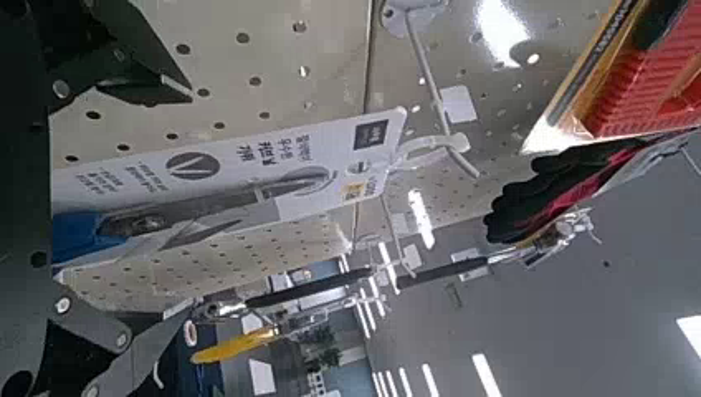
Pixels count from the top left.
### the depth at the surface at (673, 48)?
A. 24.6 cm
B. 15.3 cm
B. 15.3 cm

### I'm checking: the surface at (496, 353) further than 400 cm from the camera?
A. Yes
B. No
B. No

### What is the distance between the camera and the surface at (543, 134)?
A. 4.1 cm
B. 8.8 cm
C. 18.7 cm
C. 18.7 cm

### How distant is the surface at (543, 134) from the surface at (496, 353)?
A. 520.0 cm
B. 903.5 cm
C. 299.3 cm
C. 299.3 cm

